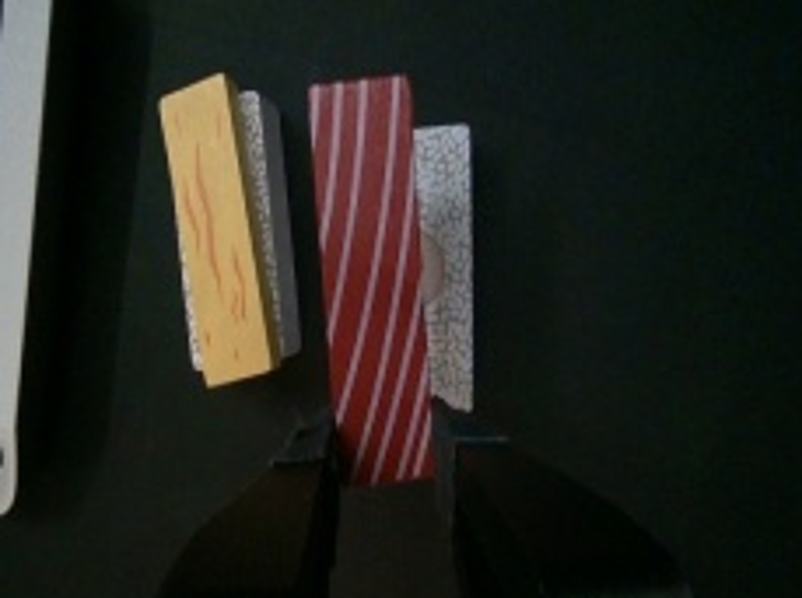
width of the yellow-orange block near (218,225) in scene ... 1.0 in
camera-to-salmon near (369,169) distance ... 5.1 in
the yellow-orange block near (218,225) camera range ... 7.2 in
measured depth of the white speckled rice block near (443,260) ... 7.0 in
